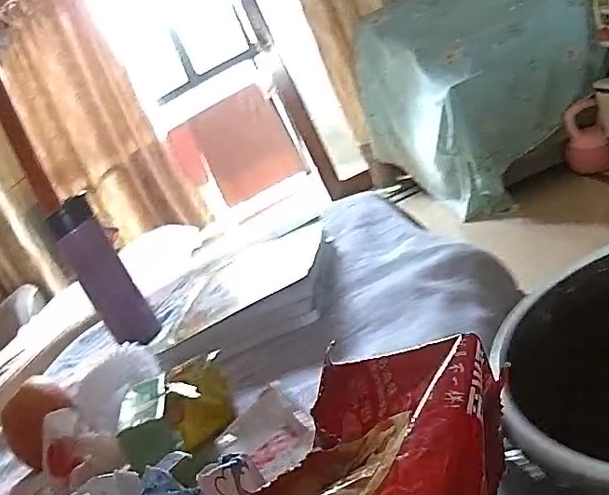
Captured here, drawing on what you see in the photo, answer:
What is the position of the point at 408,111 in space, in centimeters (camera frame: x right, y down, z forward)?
(36.0, -51.5, 210.6)

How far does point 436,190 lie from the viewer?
208.8 cm

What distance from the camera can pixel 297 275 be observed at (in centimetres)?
46.7

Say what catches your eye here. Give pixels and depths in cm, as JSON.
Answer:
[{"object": "torn red snack bag", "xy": [409, 446], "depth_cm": 10.9}]

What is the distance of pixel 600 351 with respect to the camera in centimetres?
27.0

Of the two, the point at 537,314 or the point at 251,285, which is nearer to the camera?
the point at 537,314

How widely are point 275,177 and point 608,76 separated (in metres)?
2.584

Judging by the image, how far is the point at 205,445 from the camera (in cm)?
34.5

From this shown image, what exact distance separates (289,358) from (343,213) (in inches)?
11.56

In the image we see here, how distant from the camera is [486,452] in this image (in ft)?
0.367

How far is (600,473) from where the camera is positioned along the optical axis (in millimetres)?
150

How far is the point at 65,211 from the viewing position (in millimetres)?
623

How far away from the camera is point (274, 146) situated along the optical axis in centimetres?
388.9

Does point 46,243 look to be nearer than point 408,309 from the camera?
No

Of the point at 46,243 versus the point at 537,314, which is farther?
the point at 46,243

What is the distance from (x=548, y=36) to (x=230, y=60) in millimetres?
2583

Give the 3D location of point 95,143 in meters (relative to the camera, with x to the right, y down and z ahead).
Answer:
(-1.442, -0.749, 3.710)

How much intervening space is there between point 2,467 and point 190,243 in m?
1.801
